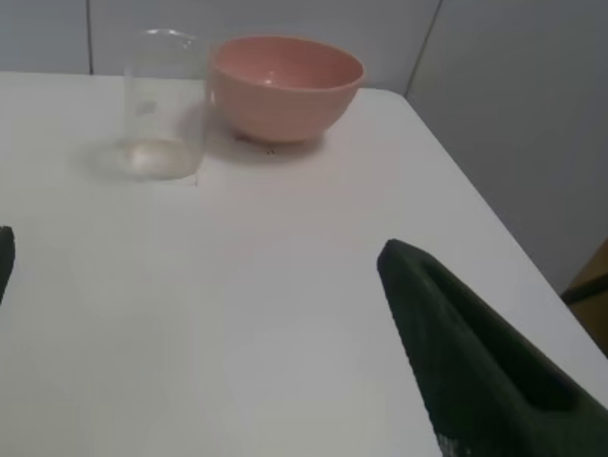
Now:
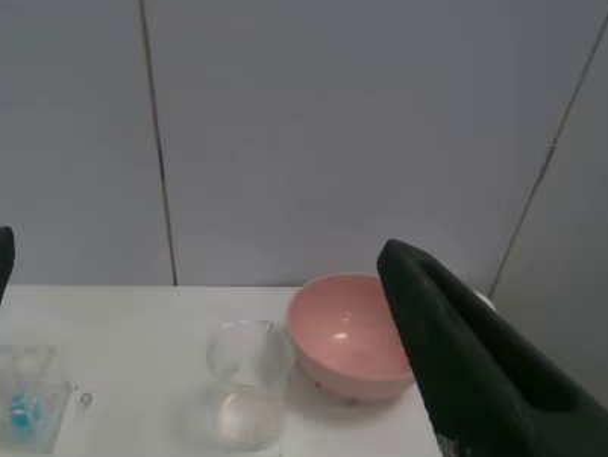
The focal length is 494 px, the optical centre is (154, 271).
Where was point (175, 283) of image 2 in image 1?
[91, 72]
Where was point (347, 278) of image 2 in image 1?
[276, 40]
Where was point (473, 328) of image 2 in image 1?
on the gripper
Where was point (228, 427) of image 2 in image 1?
[141, 163]
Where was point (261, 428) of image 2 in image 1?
[177, 164]
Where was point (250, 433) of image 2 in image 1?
[165, 167]
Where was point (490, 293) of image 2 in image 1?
[406, 93]
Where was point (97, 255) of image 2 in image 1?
[7, 28]
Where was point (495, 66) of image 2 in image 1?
out of view
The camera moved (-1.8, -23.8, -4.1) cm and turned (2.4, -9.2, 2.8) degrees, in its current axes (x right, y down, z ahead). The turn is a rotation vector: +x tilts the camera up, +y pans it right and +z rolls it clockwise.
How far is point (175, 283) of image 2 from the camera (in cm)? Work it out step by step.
Match in image 1: (91, 72)
Lens distortion: small
With the camera's turn undone = (91, 72) rotated by (-2.4, 9.2, -2.8) degrees = (162, 99)
Shift in y = 99 − 283 = -184 px
Pixels from centre = 99 − 271 = -172 px
Depth = (focal length × move down − pixels from centre × move ahead) ÷ shift = (494 × (-23.8) − (-172) × (-4.1)) ÷ (-184) = (-11757.2 − 705.2) ÷ (-184) = -12462.4 ÷ (-184) = 67.7 cm
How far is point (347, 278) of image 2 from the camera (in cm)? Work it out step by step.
Match in image 1: (276, 40)
Lens distortion: small
With the camera's turn undone = (276, 40) rotated by (-2.4, 9.2, -2.8) degrees = (349, 46)
Shift in y = 46 − 278 = -232 px
Pixels from centre = 46 − 271 = -225 px
Depth = (focal length × move down − pixels from centre × move ahead) ÷ shift = (494 × (-23.8) − (-225) × (-4.1)) ÷ (-232) = (-11757.2 − 922.5) ÷ (-232) = -12679.7 ÷ (-232) = 54.7 cm
